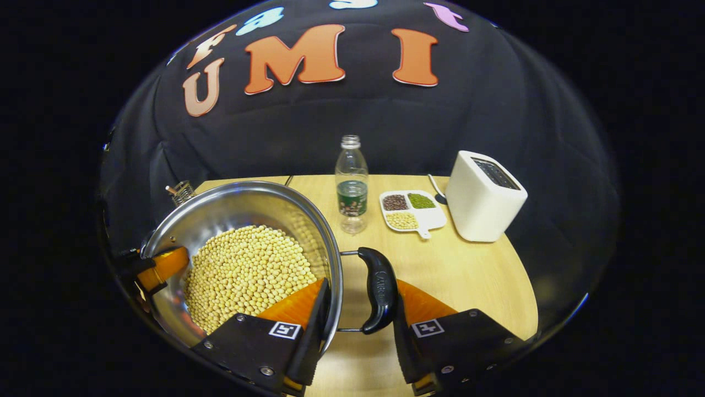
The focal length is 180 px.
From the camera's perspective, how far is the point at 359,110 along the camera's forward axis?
504mm

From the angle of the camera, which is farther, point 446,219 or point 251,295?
point 446,219

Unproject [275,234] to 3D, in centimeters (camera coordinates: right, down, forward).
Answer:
(-10.1, 4.6, 21.2)

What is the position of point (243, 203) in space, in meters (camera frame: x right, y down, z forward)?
(-0.148, 0.001, 0.206)

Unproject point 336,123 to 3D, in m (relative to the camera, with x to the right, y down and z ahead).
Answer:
(-0.057, -0.298, 0.534)

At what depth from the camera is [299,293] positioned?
0.346 feet

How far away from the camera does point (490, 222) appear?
28.0cm

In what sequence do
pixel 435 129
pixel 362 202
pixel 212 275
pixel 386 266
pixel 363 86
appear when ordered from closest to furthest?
pixel 386 266
pixel 212 275
pixel 362 202
pixel 363 86
pixel 435 129

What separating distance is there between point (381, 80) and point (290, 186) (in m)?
0.492

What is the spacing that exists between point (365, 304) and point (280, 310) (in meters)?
0.205

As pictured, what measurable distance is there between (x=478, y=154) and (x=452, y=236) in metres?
0.282

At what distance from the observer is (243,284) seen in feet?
0.498

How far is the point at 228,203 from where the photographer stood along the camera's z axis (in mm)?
202

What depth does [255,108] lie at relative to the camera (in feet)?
1.533

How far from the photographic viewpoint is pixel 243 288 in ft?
0.485

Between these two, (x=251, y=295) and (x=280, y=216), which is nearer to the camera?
(x=251, y=295)

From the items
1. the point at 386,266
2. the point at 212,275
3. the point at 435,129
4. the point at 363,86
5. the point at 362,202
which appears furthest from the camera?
the point at 435,129

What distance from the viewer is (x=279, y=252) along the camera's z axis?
0.192 m

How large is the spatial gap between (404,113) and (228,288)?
65.6cm

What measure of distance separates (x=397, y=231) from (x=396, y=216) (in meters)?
0.038

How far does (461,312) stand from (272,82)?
2.308 ft

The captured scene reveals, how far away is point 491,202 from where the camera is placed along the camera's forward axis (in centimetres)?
25.7
